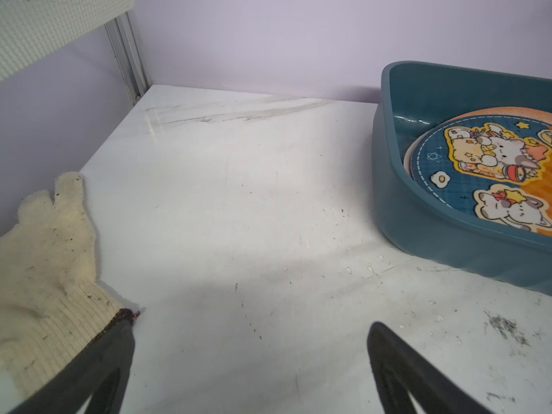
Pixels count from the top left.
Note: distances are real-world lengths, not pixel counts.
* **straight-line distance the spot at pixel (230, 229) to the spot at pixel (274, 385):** 11.8 cm
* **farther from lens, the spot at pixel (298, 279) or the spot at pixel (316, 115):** the spot at pixel (316, 115)
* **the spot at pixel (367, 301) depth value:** 18.9 cm
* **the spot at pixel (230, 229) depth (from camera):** 21.8 cm
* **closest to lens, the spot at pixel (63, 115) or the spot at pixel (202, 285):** the spot at pixel (202, 285)
